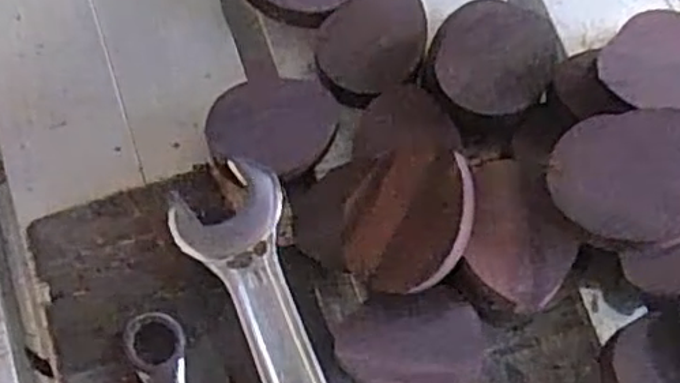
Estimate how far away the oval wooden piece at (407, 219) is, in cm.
23.2
